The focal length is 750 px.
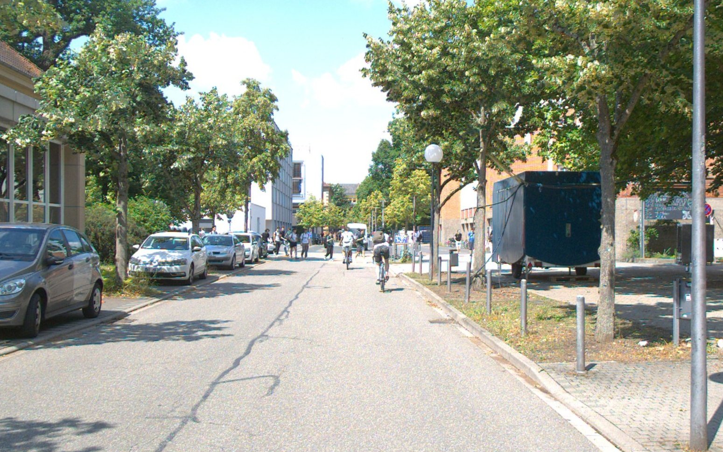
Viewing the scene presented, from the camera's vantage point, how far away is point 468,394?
23.5ft

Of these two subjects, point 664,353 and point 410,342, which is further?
point 410,342

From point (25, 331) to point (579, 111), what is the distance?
1262cm

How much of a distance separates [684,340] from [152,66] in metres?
13.8

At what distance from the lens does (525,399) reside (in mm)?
6990

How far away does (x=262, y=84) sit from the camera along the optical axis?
4217 centimetres

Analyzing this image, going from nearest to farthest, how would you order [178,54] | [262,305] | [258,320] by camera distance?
1. [258,320]
2. [262,305]
3. [178,54]

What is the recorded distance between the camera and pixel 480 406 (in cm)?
664

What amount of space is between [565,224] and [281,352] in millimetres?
13413

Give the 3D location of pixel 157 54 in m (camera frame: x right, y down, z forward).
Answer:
(-4.97, -3.97, 18.41)

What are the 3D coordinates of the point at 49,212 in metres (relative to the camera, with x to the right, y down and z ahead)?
(-9.24, -0.39, 22.46)

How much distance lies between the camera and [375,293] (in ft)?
65.2

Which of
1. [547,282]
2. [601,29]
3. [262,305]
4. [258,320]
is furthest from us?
[547,282]

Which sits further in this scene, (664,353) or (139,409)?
(664,353)

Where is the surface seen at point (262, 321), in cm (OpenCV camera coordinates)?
(-175, 160, 1336)

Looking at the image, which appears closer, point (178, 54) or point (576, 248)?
point (178, 54)

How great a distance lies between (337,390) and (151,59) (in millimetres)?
13023

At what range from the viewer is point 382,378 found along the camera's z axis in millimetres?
7934

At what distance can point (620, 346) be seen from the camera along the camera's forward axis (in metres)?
9.25

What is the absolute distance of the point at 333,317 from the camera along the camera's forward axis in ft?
45.9

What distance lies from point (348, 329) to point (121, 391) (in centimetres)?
521

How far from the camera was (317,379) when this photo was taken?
25.7ft

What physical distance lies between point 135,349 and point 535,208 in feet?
45.3
